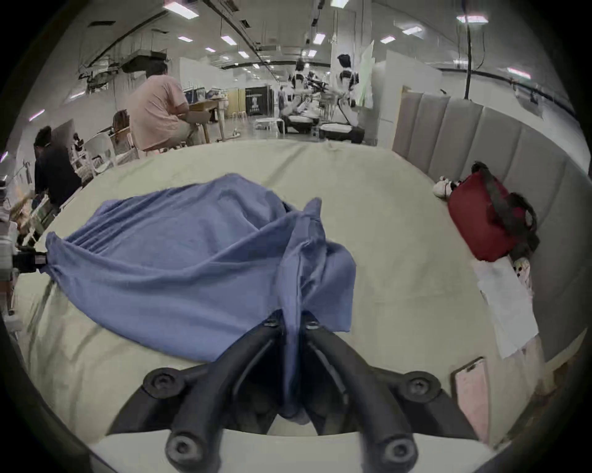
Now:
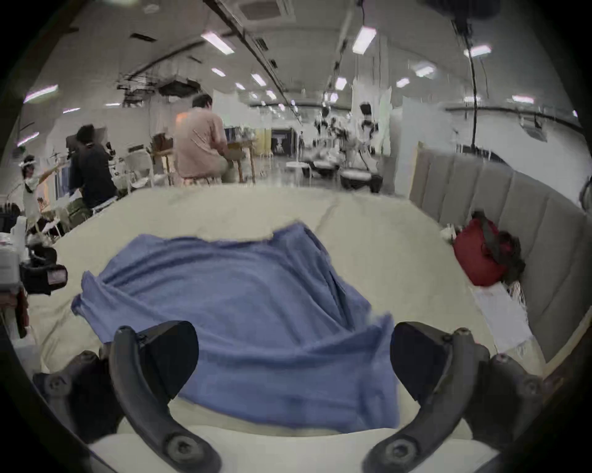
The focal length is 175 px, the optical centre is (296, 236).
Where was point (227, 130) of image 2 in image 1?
[188, 93]
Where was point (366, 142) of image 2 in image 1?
[345, 94]
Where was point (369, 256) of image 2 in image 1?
[331, 217]
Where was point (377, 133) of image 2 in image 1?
[358, 85]
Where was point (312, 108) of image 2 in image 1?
[289, 64]
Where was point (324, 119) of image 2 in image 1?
[299, 73]
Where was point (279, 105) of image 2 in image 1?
[254, 65]
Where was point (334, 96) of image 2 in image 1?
[312, 52]
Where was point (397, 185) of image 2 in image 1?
[380, 138]
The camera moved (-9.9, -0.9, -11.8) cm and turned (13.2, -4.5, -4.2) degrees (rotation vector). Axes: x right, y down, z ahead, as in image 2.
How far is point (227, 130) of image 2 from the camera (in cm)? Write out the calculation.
Same point in image 1: (188, 93)
Lens distortion: too large to triangulate
Depth by eye ~ 171.6 cm
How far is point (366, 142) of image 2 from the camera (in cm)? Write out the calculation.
Same point in image 1: (345, 94)
Lens distortion: too large to triangulate
Depth by eye ~ 237.7 cm
